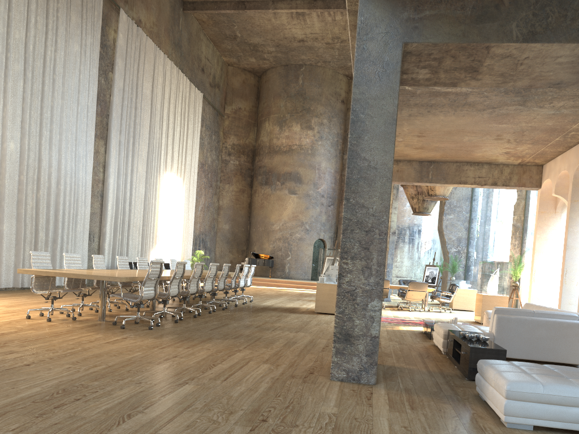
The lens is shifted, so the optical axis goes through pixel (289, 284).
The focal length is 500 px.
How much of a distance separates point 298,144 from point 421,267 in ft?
29.7

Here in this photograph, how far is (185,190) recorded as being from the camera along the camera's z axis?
71.7 feet

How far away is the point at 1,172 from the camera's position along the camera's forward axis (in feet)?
36.5

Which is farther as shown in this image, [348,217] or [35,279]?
[35,279]

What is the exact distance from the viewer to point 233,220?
90.2 ft

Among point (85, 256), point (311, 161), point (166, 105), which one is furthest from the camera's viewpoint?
point (311, 161)

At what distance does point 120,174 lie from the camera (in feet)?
53.0

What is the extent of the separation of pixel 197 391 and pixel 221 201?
78.2ft

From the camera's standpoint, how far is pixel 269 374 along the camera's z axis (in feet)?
16.2

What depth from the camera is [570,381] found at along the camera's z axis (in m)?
3.79

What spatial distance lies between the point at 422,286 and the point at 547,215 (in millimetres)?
3821

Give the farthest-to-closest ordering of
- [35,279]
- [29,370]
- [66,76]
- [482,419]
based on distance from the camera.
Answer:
[66,76] > [35,279] > [29,370] > [482,419]

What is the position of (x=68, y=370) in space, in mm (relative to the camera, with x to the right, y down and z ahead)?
(-2003, 781, 4496)

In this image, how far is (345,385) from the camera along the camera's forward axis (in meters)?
4.69

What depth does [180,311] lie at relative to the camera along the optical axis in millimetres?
10096

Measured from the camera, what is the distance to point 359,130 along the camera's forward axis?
476cm

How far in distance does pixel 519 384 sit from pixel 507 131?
22.9 ft

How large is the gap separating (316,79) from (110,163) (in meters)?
14.4

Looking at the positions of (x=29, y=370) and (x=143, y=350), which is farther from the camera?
(x=143, y=350)

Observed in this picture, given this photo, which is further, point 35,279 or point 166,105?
point 166,105

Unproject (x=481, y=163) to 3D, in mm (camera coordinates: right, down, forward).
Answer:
(4588, -2883, 11877)

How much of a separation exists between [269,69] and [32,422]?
26.8 metres

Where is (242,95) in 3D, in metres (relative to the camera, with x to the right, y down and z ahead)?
(-2.59, -10.36, 27.23)
